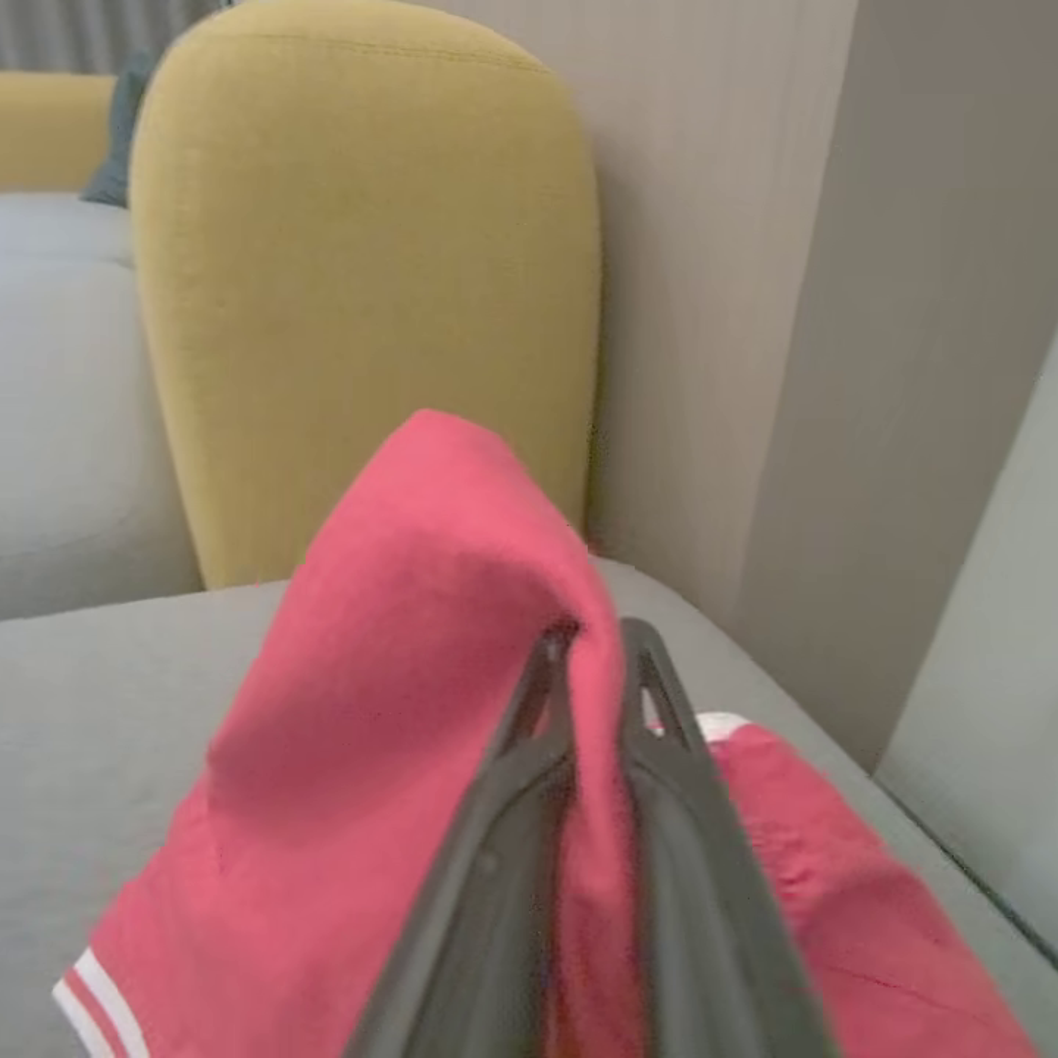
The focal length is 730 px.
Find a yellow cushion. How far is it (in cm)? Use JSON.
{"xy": [362, 171], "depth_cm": 41.9}
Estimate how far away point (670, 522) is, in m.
0.517
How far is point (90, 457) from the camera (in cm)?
59.8
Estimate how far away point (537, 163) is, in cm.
46.1
